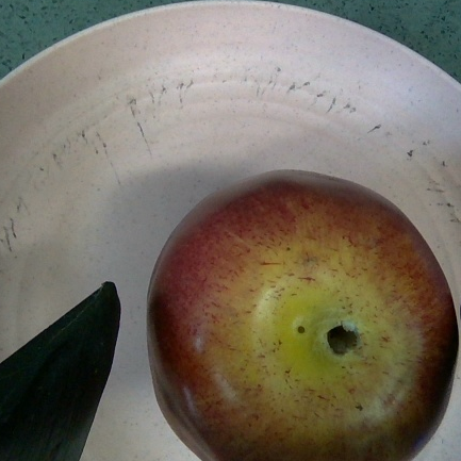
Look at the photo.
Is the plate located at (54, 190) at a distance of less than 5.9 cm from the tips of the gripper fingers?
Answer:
No
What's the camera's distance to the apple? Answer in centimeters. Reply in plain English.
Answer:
8.1 cm from the camera.
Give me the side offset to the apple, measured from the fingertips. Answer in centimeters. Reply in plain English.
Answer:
Best guess: 0.2 cm to the right.
